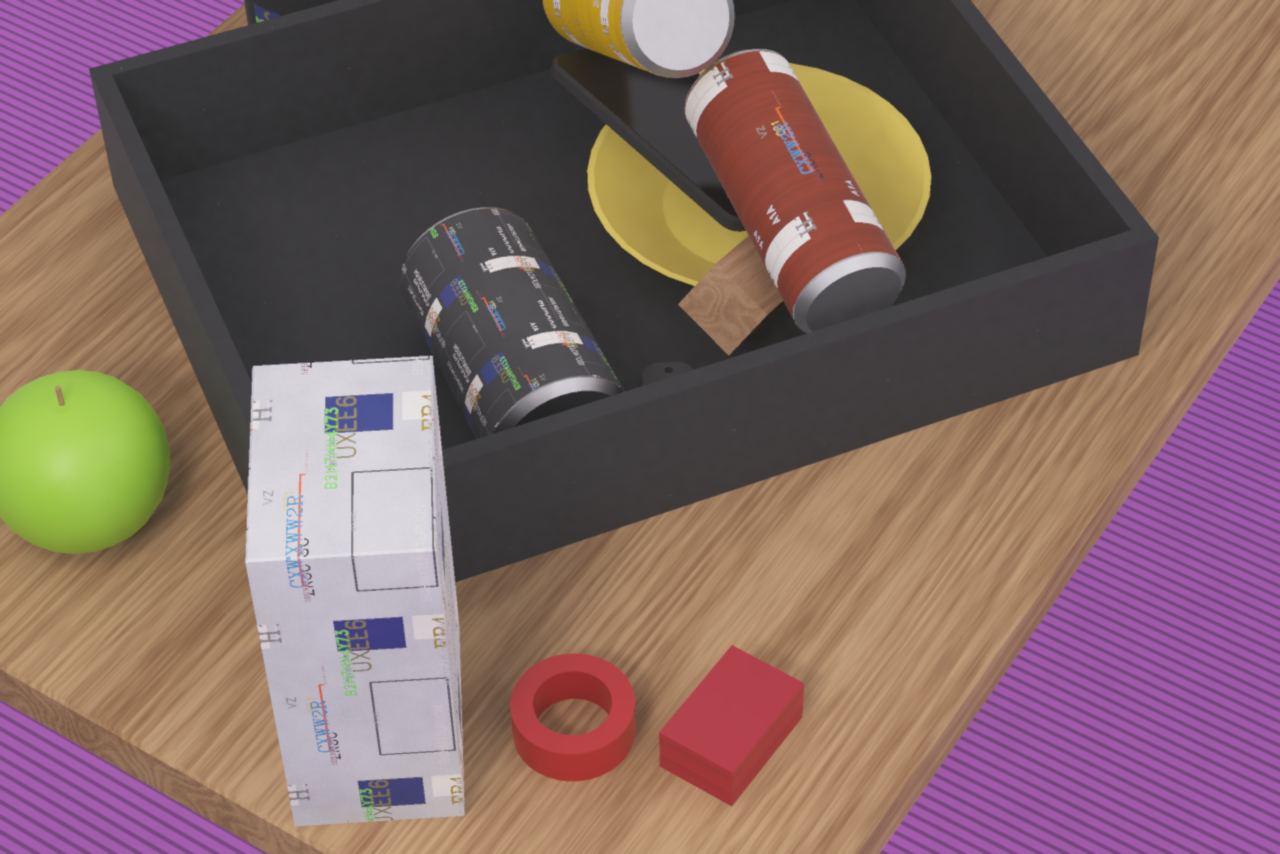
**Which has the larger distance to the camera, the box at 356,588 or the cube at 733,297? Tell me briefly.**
the cube

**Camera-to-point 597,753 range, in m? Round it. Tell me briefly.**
Around 1.11 m.

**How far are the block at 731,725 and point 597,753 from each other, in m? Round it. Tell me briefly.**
About 0.05 m.

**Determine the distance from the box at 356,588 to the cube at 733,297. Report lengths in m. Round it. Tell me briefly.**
~0.29 m

